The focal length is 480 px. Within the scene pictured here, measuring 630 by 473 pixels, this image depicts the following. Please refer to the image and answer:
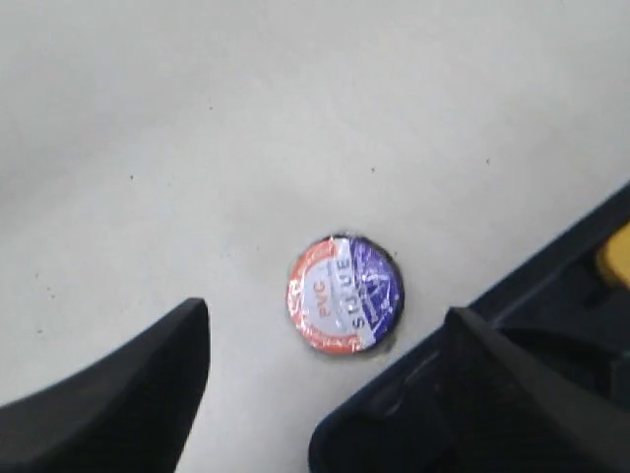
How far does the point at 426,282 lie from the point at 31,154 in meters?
0.214

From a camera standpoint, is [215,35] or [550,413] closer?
[550,413]

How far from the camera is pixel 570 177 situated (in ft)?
0.794

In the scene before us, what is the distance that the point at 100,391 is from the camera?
0.240ft

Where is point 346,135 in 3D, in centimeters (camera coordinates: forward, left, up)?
(25.5, -1.7, 4.3)

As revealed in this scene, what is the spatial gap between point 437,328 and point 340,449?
0.066m

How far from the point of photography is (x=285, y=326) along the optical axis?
0.221 m

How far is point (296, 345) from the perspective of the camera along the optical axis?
21.8 cm

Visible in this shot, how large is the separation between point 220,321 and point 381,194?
99 mm

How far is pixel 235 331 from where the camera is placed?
221 millimetres

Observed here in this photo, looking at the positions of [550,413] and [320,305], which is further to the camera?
[320,305]

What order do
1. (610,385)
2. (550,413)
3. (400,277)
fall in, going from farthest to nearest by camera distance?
1. (400,277)
2. (610,385)
3. (550,413)

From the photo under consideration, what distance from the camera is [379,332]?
0.705ft

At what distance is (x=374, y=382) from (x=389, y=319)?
2.7 cm

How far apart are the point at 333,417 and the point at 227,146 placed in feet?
0.465

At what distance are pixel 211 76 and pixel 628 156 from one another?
22.2cm

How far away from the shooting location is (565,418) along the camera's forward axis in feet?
0.229

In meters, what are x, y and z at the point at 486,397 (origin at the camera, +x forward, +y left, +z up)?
(0.091, -0.032, -0.034)

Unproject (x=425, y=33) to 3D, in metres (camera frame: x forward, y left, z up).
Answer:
(0.277, -0.063, 0.103)

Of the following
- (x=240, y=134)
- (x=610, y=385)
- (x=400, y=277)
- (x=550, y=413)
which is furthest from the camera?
(x=240, y=134)

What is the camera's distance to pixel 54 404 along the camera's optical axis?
2.70 inches

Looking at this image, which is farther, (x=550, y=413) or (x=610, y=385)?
(x=610, y=385)

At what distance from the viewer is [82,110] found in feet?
0.875
